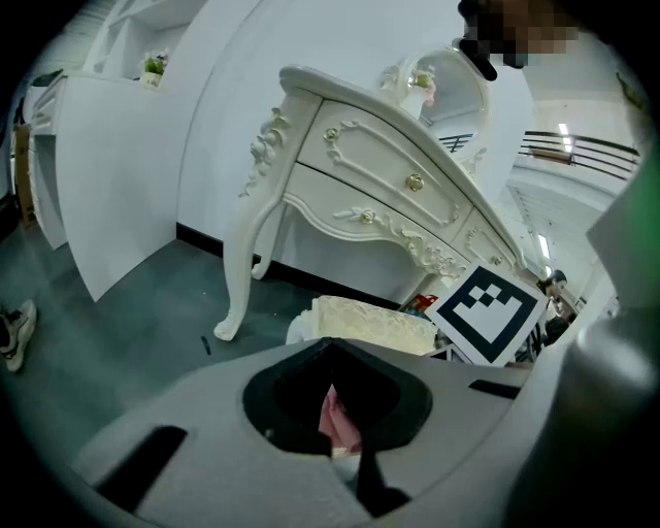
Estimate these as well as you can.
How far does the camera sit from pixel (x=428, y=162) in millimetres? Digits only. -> 233
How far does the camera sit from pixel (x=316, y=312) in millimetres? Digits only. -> 271
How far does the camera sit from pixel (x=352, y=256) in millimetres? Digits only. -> 832
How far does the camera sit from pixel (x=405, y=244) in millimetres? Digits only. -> 328
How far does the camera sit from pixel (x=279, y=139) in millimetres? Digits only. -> 215
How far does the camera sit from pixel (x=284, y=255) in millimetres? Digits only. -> 813
